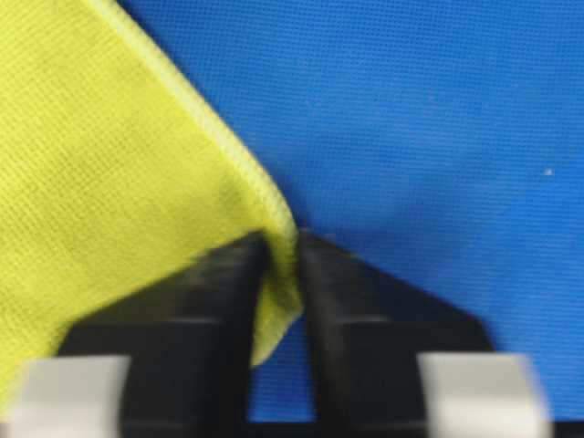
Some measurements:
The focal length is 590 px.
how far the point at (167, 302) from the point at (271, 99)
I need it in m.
0.085 m
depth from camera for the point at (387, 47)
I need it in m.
0.167 m
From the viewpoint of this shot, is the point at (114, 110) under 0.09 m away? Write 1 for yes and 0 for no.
0
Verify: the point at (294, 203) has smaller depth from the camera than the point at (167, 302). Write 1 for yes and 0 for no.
0
